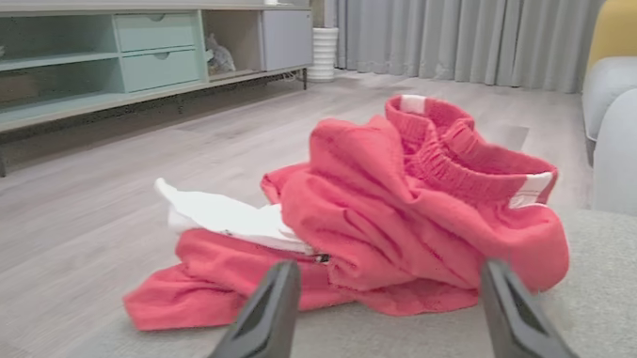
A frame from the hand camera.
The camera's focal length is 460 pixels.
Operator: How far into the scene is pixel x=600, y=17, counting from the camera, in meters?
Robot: 2.531 m
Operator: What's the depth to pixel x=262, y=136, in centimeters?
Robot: 208.3 cm
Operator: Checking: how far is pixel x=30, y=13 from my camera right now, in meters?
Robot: 1.650 m
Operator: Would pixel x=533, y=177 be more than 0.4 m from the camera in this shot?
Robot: No
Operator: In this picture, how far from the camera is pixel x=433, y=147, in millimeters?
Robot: 261 mm
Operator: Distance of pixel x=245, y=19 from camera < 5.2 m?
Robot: Yes
